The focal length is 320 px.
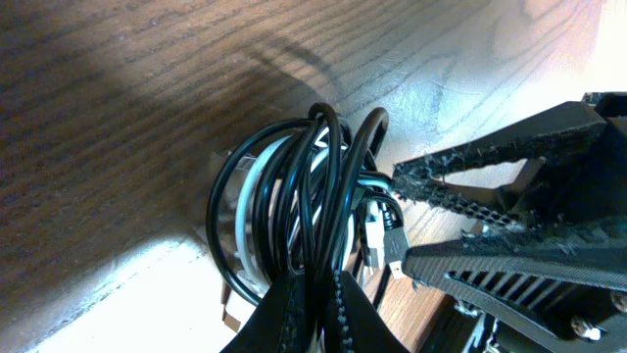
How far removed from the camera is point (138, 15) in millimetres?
85

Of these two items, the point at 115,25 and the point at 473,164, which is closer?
the point at 115,25

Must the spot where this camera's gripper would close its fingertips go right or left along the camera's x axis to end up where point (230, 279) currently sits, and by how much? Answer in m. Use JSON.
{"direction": "left", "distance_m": 0.028}

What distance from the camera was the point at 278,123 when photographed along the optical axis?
0.374ft

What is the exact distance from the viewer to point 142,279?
99 millimetres

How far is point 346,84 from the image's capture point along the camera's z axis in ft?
0.479

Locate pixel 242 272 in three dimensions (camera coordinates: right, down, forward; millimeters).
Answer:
(-27, 35, 117)

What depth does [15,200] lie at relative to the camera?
2.94 inches

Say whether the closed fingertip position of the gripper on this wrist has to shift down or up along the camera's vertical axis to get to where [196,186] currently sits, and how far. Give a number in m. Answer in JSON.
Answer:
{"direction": "up", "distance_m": 0.030}

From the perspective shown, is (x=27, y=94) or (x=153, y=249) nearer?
(x=27, y=94)

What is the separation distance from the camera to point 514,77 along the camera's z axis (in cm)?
31.0

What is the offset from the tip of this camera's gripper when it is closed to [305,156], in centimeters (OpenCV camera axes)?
(-0.2, -4.0, 0.1)

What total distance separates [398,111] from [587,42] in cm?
57.6

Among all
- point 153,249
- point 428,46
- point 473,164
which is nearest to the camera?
point 153,249

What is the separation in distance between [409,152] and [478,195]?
0.172 ft

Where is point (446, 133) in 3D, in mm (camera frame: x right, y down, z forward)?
(93, -31, 227)

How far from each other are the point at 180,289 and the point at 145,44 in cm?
7.8

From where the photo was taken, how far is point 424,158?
0.136 meters

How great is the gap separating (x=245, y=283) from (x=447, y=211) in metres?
0.192

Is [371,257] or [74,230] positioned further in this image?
[371,257]

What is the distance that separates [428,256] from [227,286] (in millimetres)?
74

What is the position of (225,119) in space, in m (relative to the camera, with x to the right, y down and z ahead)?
(-0.031, -0.020, 0.108)

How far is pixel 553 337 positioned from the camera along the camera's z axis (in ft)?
0.369

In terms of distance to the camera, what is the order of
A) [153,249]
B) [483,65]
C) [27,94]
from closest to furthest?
1. [27,94]
2. [153,249]
3. [483,65]

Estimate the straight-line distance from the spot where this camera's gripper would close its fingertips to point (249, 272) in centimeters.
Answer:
2.2

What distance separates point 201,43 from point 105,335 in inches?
3.66

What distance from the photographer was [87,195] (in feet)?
0.277
